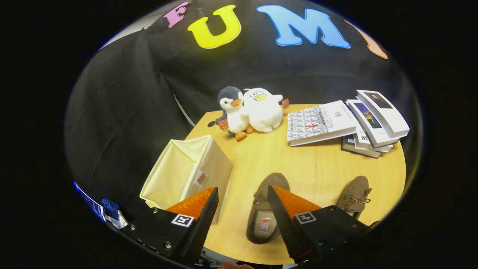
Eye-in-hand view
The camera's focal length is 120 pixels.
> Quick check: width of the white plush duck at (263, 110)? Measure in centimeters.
15.9 cm
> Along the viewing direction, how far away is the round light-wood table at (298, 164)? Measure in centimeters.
34.8 cm
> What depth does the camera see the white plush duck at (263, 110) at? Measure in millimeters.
430 mm
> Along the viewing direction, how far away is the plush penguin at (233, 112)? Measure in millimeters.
459 mm
